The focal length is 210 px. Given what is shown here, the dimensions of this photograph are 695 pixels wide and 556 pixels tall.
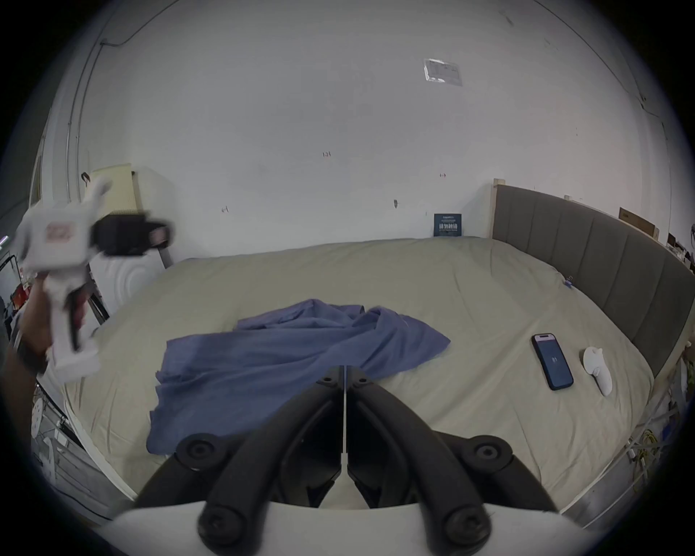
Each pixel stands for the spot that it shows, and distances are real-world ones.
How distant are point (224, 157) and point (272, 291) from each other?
890 mm

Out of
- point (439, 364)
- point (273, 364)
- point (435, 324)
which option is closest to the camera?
point (439, 364)

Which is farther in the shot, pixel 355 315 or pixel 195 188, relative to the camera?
pixel 195 188

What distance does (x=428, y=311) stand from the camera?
49.0 cm

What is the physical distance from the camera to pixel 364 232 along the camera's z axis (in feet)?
3.638

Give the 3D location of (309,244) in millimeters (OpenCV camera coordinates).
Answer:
(-217, -191, 1140)

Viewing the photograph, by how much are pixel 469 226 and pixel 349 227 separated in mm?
722

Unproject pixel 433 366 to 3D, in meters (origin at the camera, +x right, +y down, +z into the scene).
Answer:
(0.163, 0.168, 0.348)

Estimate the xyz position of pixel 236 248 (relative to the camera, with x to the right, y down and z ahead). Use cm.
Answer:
(-68.6, -18.5, 115.0)

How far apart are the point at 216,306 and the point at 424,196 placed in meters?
1.093

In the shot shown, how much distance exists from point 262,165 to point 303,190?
0.274 metres

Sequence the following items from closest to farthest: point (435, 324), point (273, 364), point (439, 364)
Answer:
point (439, 364) < point (273, 364) < point (435, 324)

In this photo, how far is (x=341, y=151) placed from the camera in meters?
0.912

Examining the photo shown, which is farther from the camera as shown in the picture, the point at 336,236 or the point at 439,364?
the point at 336,236

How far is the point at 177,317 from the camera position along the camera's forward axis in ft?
1.739

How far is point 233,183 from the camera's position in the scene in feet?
3.192

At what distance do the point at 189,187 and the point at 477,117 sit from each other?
69.78 inches

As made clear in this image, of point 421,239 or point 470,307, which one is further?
point 421,239

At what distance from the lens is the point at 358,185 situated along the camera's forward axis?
0.993 metres

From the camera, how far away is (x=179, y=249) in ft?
3.766

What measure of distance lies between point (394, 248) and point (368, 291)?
389mm

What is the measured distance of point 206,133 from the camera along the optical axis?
2.678ft

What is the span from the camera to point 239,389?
32.4 cm
